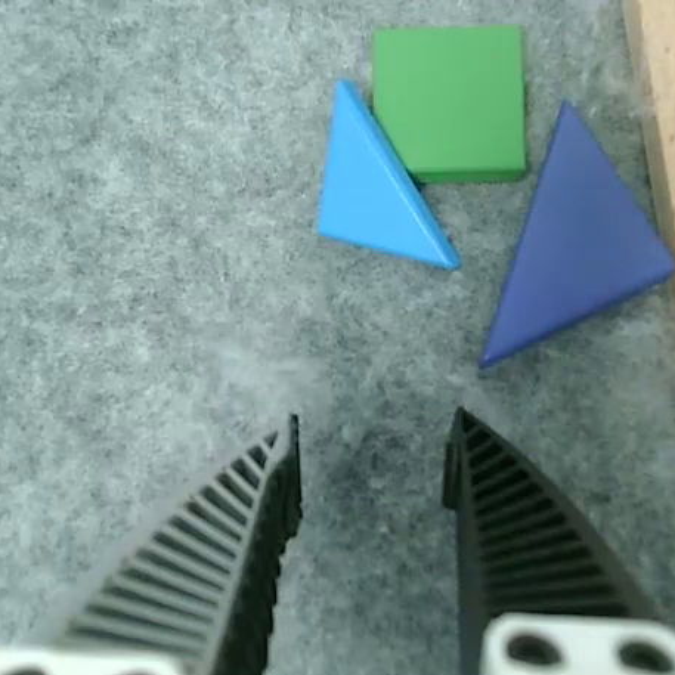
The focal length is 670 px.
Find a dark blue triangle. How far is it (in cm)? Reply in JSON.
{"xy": [578, 244], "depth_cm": 14.9}
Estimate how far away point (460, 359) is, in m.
0.152
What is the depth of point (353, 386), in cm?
15.2
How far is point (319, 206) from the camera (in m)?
0.156
